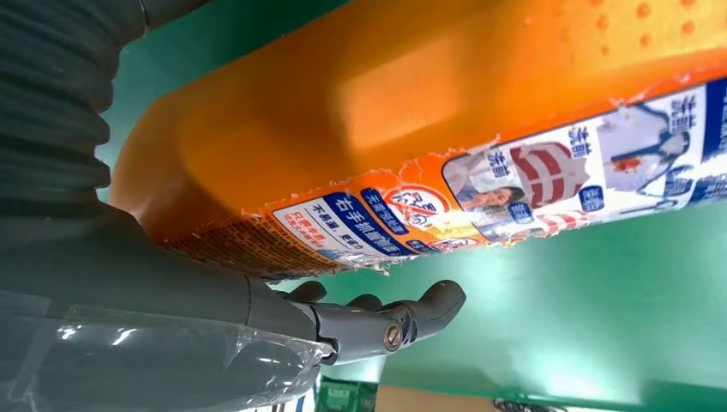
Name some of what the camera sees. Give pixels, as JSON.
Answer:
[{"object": "bottle", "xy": [447, 112]}]

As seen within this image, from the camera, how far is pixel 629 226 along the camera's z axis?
0.659 feet
